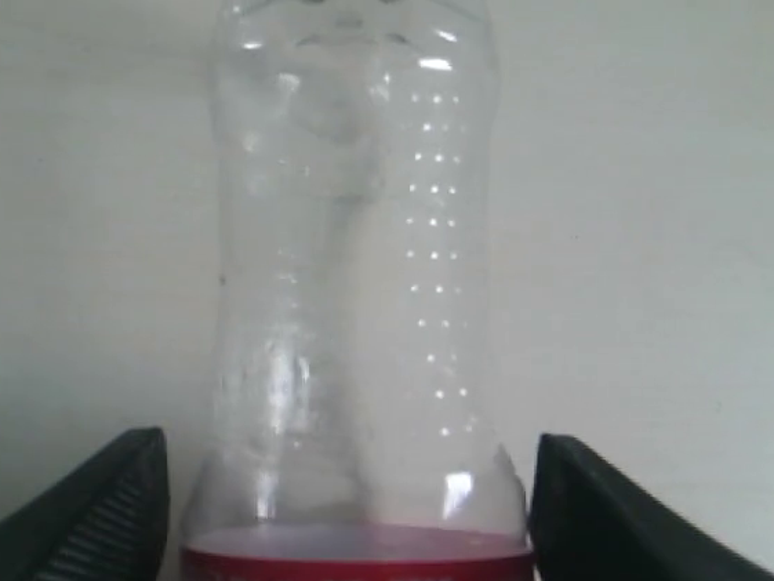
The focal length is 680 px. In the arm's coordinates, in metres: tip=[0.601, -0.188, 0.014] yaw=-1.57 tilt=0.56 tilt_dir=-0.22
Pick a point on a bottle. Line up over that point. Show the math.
Bottle: at (355, 318)
Where the gripper would land: (335, 469)
Gap right in the picture ≈ 0.004 m
Gap up in the picture ≈ 0.036 m
Picture right, in the arm's axes = (cos(yaw), sin(yaw)) = (cos(-1.57), sin(-1.57)) = (0.001, -1.000)
Picture up, in the arm's axes = (-sin(yaw), cos(yaw)) = (1.000, 0.001)
Move = gap right × picture right + gap up × picture up = 0.004 × (0.001, -1.000) + 0.036 × (1.000, 0.001) = (0.036, -0.004) m
Goal = tip + move = (0.601, -0.188) + (0.036, -0.004) = (0.637, -0.192) m
Distance to move = √(0.036² + (-0.004)²) = 0.036 m
Lined up before moving (within 0.02 m)? 0.036 ≥ 0.02, so no
